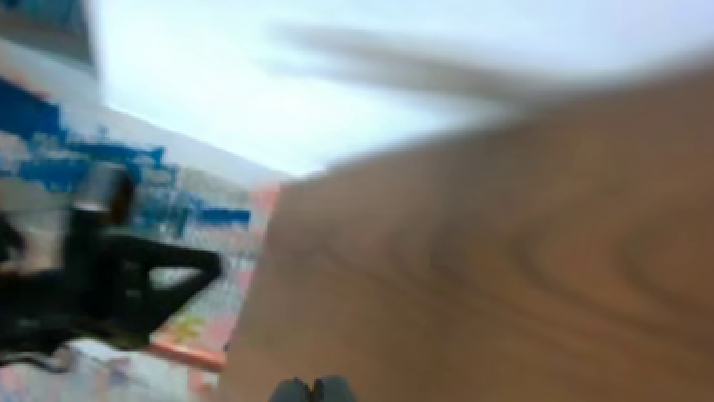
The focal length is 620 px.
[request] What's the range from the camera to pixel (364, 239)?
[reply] 0.67 metres.
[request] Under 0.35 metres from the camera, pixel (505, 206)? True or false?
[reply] False.
